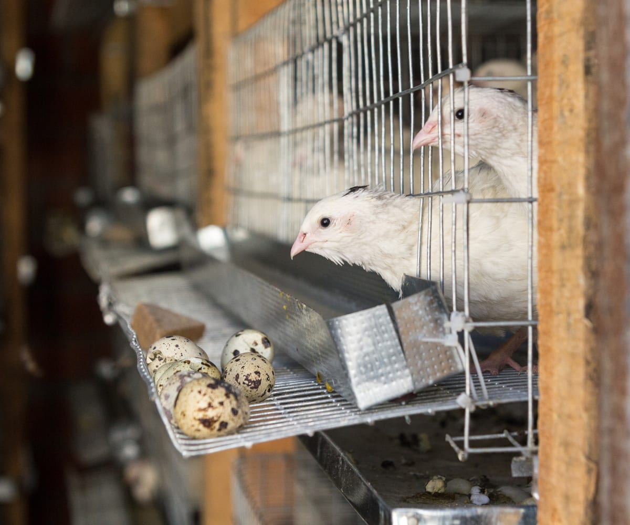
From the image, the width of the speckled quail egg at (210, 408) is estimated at 0.024 m.
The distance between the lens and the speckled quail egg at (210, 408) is 0.449 m.
